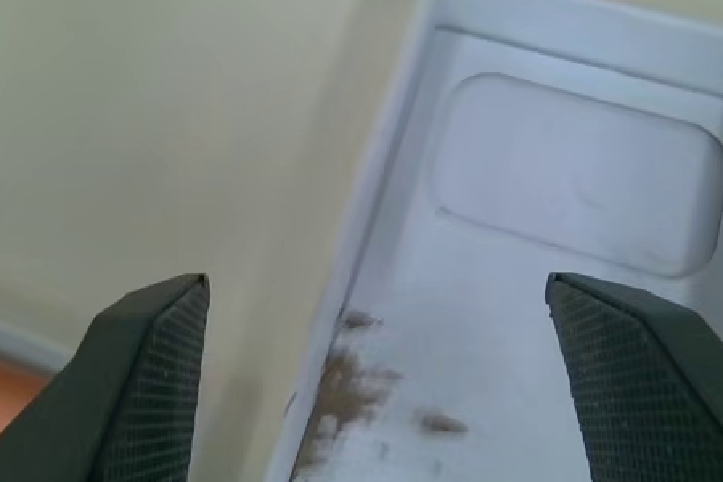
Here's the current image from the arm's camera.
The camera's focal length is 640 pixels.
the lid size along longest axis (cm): 8
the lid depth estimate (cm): 17
